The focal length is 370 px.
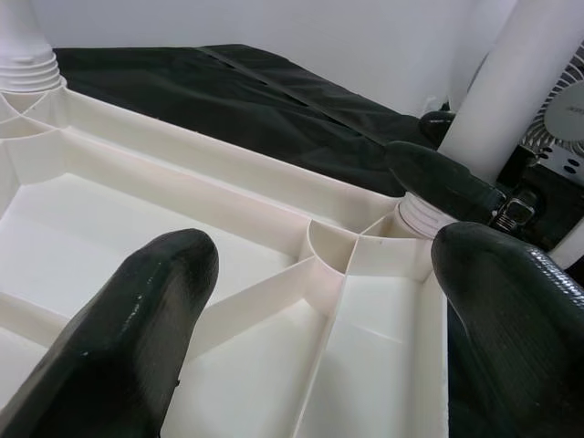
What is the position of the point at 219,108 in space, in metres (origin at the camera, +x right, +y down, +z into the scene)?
(-0.088, -0.124, 0.417)

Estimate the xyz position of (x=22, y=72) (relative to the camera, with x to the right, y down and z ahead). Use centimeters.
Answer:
(-17.8, -9.4, 23.7)

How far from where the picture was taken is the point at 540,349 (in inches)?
2.45

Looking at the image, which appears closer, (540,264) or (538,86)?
(540,264)

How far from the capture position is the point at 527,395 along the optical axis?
64mm

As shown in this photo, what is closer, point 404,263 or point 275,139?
point 404,263

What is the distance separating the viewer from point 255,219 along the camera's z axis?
23.6cm

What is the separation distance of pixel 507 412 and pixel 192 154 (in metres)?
0.23

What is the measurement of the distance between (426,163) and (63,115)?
0.833 ft

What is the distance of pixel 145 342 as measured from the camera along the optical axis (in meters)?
0.06

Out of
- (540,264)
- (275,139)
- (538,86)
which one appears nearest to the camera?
(540,264)

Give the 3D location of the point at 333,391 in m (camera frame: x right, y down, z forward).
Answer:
(0.017, 0.083, 0.175)

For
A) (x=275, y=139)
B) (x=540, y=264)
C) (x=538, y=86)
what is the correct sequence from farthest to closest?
1. (x=275, y=139)
2. (x=538, y=86)
3. (x=540, y=264)

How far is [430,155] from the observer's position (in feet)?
0.63

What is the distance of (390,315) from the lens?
0.698ft

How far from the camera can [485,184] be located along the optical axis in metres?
0.18

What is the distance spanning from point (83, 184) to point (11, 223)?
0.05 m

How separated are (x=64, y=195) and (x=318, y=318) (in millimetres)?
191

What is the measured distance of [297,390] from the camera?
0.575 feet

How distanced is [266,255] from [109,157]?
13.0cm

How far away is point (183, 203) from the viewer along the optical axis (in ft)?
0.81

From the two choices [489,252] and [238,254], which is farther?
[238,254]

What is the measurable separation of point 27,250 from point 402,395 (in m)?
0.22
